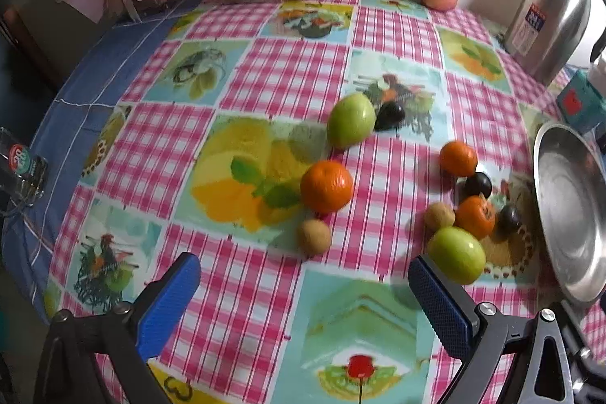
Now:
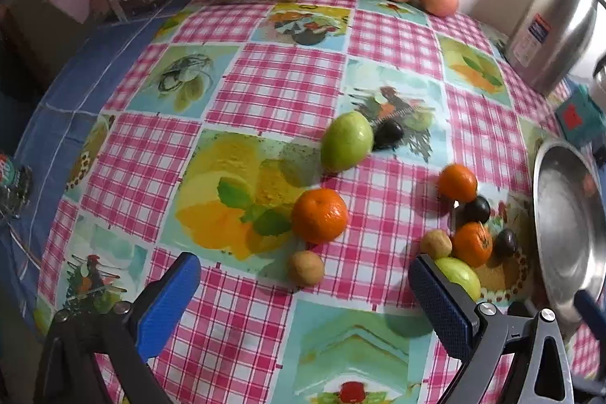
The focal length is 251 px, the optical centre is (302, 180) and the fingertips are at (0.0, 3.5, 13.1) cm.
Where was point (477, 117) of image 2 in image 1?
[477, 102]
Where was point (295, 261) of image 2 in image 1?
[304, 228]
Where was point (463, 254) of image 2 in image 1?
[467, 225]
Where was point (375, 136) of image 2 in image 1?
[378, 117]
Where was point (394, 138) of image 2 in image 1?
[396, 119]
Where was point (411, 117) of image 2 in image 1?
[412, 101]
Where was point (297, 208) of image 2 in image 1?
[306, 179]
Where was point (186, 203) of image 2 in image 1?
[201, 181]
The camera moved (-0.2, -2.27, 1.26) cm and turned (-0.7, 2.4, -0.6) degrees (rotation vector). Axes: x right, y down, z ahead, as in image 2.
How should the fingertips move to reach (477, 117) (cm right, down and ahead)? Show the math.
Match in image 1: (477, 102)
Lens distortion: too large to triangulate
Estimated depth ~ 23.5 cm
Right of the camera ~ 20.5 cm
Down from the camera ~ -7.4 cm
Offset = (right, down, depth) - fingertips = (20.5, -7.4, 23.5) - (0.0, 3.5, 13.1) = (20.5, -10.9, 10.4) cm
Between the fingers? no
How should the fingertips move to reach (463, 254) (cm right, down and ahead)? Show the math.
Match in image 1: (467, 225)
Lens distortion: too large to triangulate
Estimated depth ~ 16.0 cm
Right of the camera ~ 12.5 cm
Down from the camera ~ 5.7 cm
Offset = (right, down, depth) - fingertips = (12.5, 5.7, 16.0) - (0.0, 3.5, 13.1) = (12.5, 2.2, 2.9) cm
Between the fingers? no
